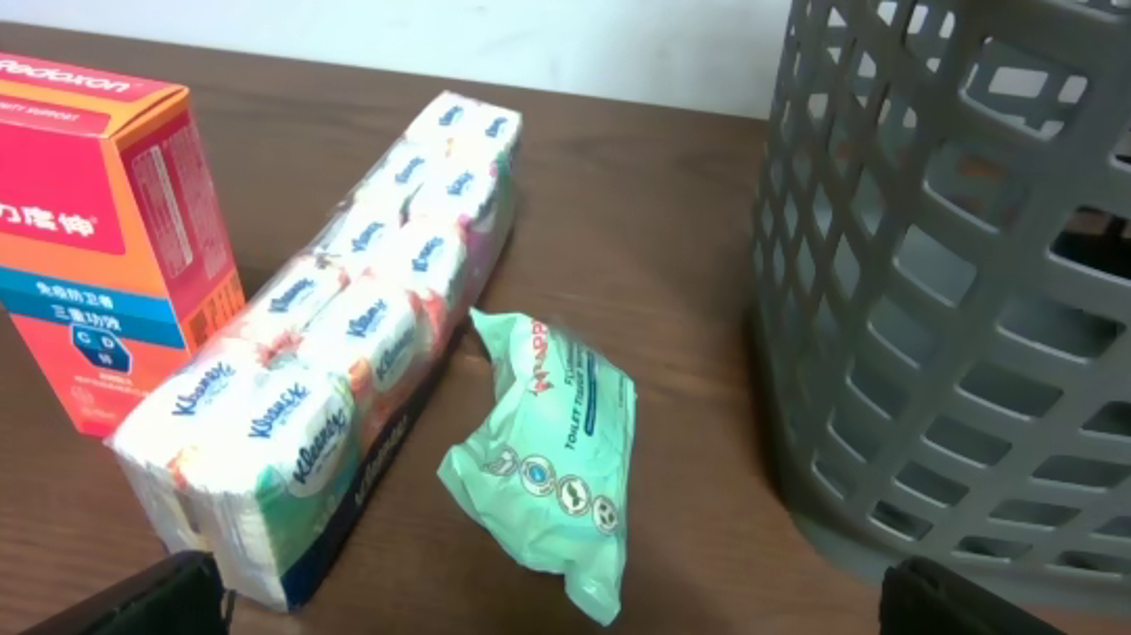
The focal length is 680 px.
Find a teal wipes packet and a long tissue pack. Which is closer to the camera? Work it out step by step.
Teal wipes packet: at (532, 475), depth ~ 22.8 cm
Long tissue pack: at (258, 443), depth ~ 20.0 cm
Comparison: 20.0 < 22.8
Answer: long tissue pack
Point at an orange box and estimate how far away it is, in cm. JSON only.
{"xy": [57, 149], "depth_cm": 18.6}
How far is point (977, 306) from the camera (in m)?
0.17
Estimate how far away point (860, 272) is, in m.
0.20
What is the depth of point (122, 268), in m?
0.21
